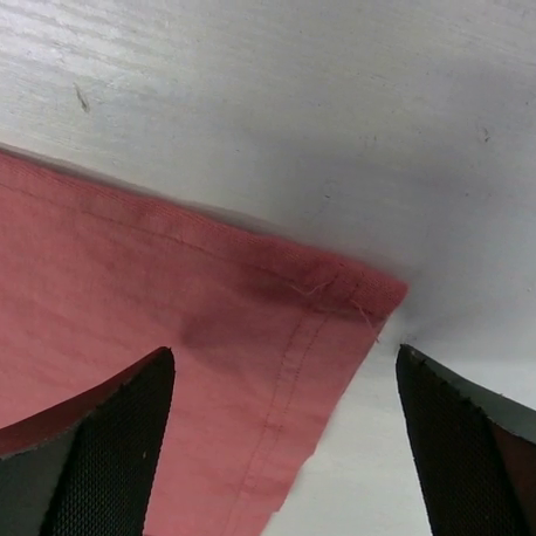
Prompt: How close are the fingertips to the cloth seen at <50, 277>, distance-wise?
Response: 3.0 inches.

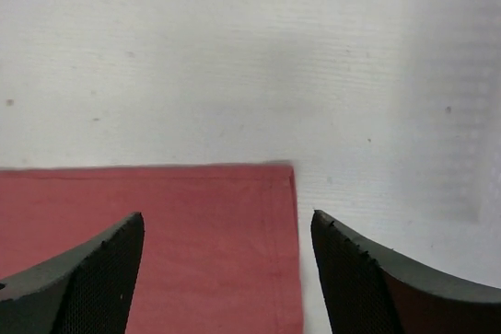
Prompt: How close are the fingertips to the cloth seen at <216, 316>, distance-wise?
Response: 7.4 inches.

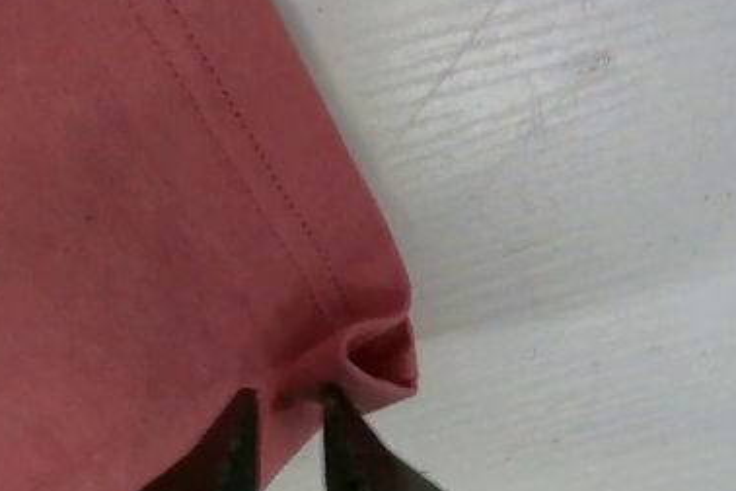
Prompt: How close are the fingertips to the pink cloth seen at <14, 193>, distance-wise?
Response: 2.5 inches.

